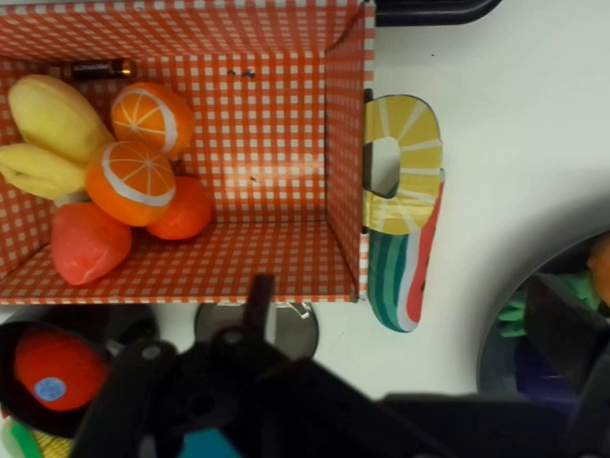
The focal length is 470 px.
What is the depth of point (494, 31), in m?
0.332
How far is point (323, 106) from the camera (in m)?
0.350
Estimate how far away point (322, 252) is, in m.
0.340
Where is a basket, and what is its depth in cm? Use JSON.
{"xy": [265, 61], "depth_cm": 34.3}
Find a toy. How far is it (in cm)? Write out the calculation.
Pixel: (129, 175)
Edges: (106, 211), (156, 151)
Size in the image = √((156 - 106)² + (211 - 151)²) = 78 px
Actual size ≈ 5.1 cm
Distance = focal length · actual size / size in the image = 470 · 5.1 / 78 = 30.7 cm
